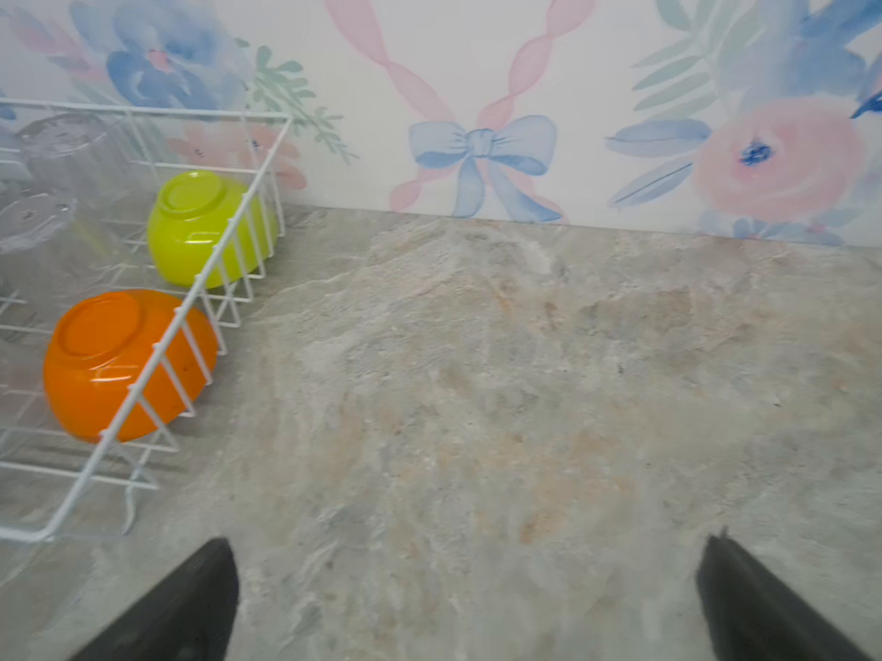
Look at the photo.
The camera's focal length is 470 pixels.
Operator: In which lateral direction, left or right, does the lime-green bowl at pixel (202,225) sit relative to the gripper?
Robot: Left
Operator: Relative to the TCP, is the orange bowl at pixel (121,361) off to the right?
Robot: Nope
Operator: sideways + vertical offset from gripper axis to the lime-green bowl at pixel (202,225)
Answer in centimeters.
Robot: Left 22.0 cm, then down 4.5 cm
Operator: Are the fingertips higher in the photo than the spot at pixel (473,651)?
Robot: Yep
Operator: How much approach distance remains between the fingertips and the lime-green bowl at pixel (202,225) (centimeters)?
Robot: 32.6 cm
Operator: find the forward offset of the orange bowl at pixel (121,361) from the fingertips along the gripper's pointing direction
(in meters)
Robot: 0.212 m
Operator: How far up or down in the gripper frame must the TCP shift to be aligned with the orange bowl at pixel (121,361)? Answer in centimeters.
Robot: Down 9.7 cm
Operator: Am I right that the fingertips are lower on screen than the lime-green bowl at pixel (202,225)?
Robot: Yep
